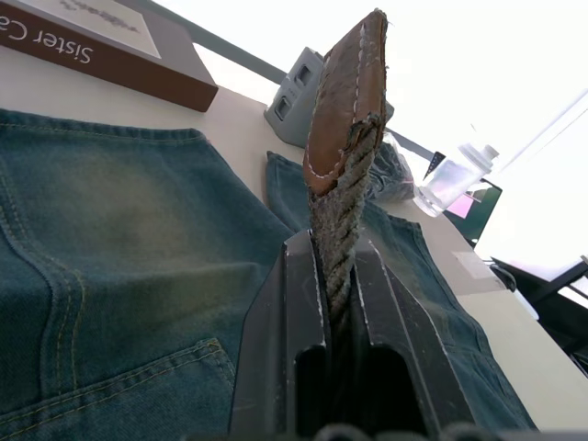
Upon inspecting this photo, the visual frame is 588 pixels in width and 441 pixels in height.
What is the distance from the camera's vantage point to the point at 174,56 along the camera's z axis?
43.1 cm

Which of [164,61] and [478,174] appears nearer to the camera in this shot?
[164,61]

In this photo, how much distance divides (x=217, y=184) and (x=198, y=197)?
25 mm

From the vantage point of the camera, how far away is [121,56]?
365mm

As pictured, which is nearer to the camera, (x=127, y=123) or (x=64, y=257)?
(x=64, y=257)

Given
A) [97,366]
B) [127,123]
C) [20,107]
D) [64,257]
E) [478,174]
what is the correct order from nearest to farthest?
[97,366], [64,257], [20,107], [127,123], [478,174]

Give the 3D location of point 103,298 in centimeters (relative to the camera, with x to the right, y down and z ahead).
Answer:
(-10.5, 4.3, 19.9)

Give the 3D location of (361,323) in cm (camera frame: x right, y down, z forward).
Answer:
(1.1, 1.7, 6.1)

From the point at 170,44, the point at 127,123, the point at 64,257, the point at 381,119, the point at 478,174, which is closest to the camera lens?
the point at 381,119

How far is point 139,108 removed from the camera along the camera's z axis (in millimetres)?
386

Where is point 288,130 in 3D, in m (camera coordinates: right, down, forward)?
(-0.008, -0.125, 0.518)

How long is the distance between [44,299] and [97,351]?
0.036 m

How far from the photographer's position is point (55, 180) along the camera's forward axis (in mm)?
255

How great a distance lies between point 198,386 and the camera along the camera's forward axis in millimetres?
201

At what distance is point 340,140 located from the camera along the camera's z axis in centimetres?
7.0

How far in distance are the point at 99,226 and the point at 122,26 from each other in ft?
0.926

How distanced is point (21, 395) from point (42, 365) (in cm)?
1.4

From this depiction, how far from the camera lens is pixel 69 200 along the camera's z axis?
250 millimetres

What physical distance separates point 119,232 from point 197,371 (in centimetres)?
11.3

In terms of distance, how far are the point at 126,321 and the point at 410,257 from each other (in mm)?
384

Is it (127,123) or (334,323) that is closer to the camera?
(334,323)

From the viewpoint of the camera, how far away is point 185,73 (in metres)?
0.409

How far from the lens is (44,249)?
211 millimetres
